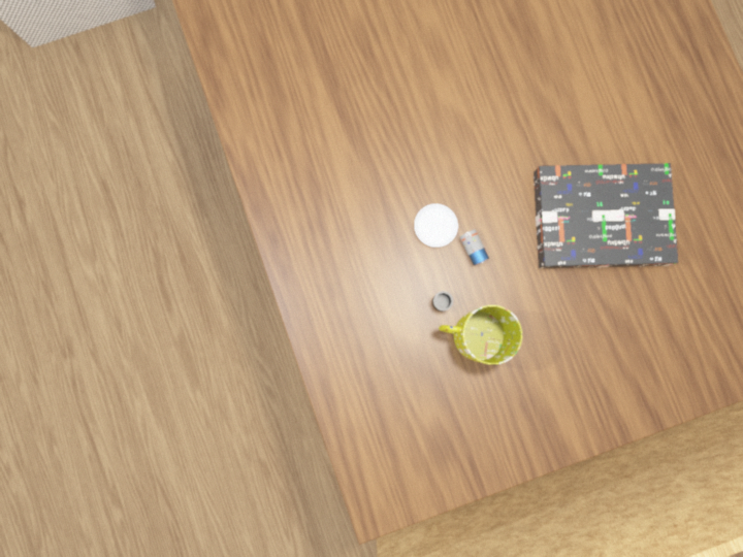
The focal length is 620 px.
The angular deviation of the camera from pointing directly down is 6 deg.
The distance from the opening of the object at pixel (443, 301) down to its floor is 0.03m.
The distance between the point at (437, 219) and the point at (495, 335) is 0.25m.
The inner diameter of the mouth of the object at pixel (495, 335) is 0.10m.
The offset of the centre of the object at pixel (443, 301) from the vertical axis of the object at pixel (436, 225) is 0.15m.
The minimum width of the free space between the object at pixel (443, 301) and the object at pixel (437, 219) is 0.09m.
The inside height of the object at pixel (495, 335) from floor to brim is 0.13m.
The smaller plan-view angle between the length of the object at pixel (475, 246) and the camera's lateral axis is 65 deg.
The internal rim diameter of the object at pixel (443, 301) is 0.03m.
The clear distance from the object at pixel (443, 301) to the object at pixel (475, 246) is 0.07m.
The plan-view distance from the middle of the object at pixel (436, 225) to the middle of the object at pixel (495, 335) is 0.22m.
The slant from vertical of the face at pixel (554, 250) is 90 deg.
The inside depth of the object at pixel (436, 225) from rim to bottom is 0.01m.
